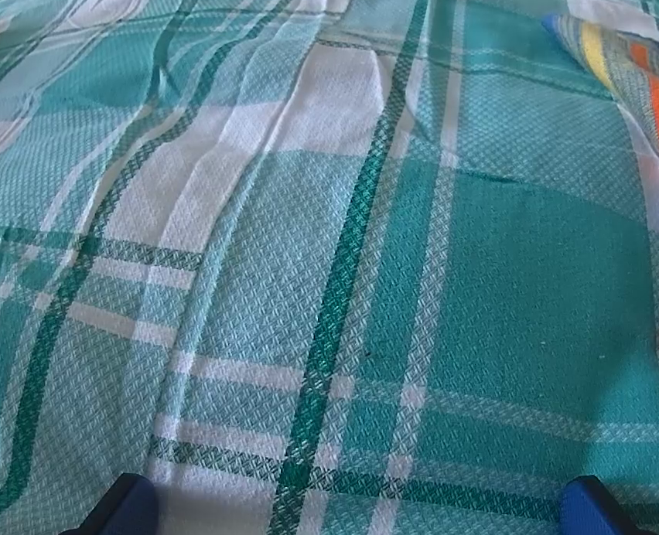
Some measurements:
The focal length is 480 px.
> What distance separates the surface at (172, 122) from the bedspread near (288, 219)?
7 cm
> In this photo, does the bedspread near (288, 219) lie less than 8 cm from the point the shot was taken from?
No
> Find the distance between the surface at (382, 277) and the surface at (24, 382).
9 cm
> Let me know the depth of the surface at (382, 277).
11 cm
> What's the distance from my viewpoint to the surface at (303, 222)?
13 cm
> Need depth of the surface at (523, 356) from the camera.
10 cm
